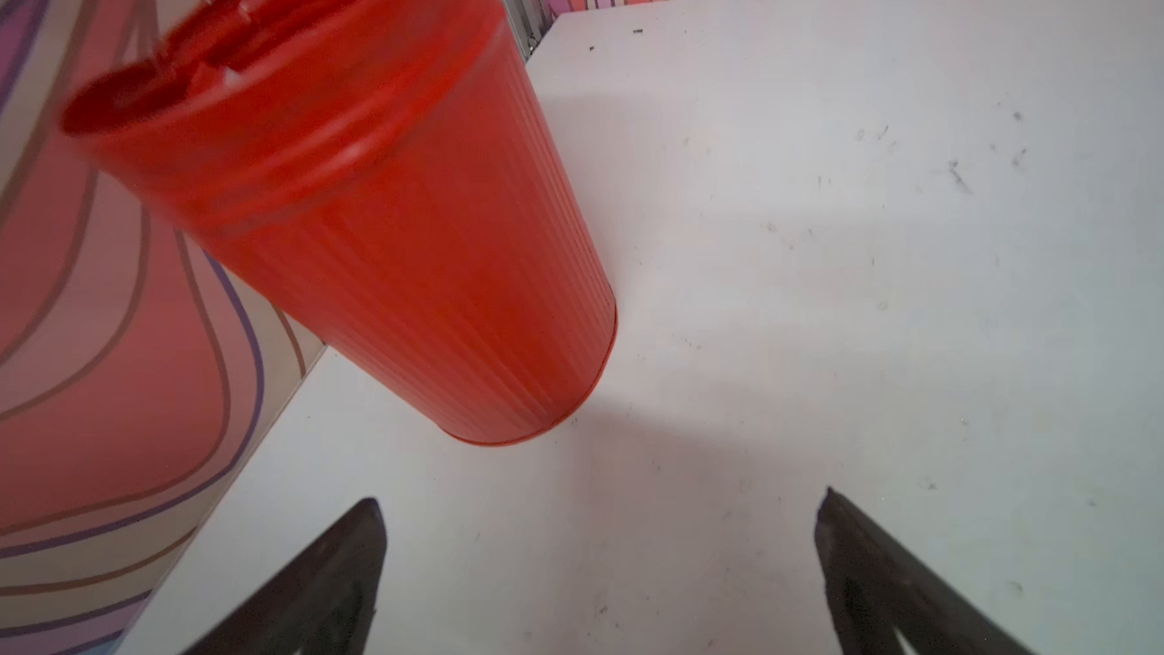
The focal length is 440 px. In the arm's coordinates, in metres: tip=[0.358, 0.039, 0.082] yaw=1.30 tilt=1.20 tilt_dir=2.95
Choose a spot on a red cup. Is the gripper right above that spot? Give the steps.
Red cup: pixel (373, 208)
Spot straight below the gripper: (641, 583)
Offset right in the image ≈ -0.038 m
Offset up in the image ≈ 0.050 m
Image right, in the arm's axes = (cos(yaw), sin(yaw)) = (cos(1.30), sin(1.30)) = (0.267, 0.964)
Image up, in the arm's axes = (-sin(yaw), cos(yaw)) = (-0.964, 0.267)
Move = offset right × image right + offset up × image up = -0.038 × (0.267, 0.964) + 0.050 × (-0.964, 0.267) = (-0.058, -0.023) m
Goal = tip + move = (0.358, 0.039) + (-0.058, -0.023) = (0.300, 0.016) m
Distance to move = √((-0.058)² + (-0.023)²) = 0.062 m
Lined up (within 0.02 m)? 0.062 ≥ 0.02, so no
